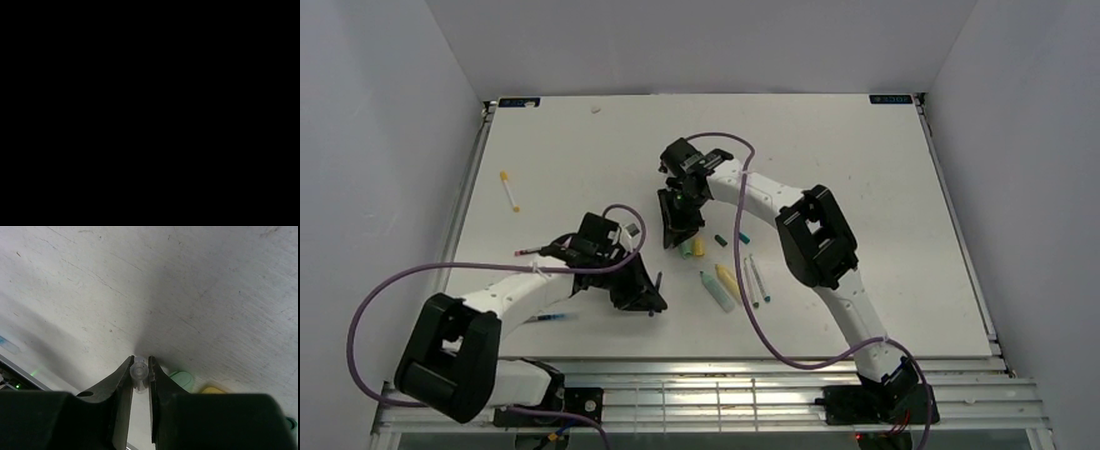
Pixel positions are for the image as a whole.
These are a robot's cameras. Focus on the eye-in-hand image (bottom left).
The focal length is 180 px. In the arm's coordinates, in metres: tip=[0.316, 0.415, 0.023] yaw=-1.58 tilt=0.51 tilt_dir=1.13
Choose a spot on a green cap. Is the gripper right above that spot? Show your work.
Green cap: pixel (181, 378)
Where the gripper would land: (141, 360)
Error right in the picture ≈ 0.034 m
Error up in the picture ≈ -0.005 m
Picture right, in the arm's axes = (cos(yaw), sin(yaw)) = (cos(-1.58), sin(-1.58)) = (-0.009, -1.000)
Picture up, in the arm's axes = (-sin(yaw), cos(yaw)) = (1.000, -0.009)
Move = error right * picture right + error up * picture up = 0.034 * (-0.009, -1.000) + (-0.005) * (1.000, -0.009) = (-0.005, -0.034) m
New position = tip + move = (0.316, 0.415) + (-0.005, -0.034) = (0.311, 0.381) m
Length of the move = sqrt((-0.005)^2 + (-0.034)^2) = 0.034 m
Lined up (within 0.02 m)? 0.034 >= 0.02, so no
